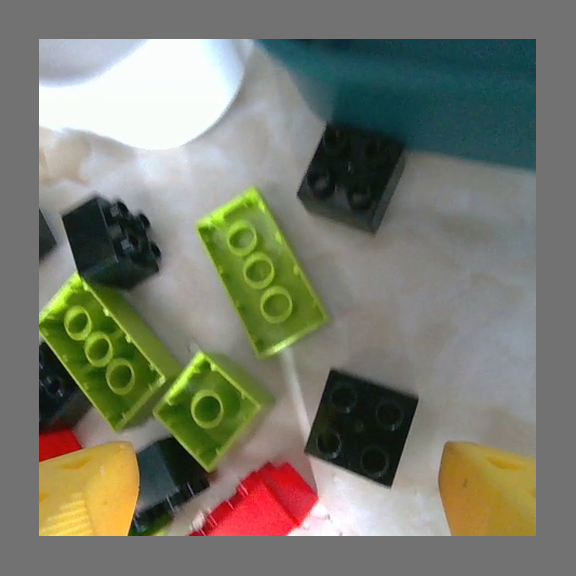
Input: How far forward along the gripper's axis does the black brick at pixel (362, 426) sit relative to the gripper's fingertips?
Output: 4.3 centimeters.
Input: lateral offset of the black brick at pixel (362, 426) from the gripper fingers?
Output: 2.5 centimeters right.
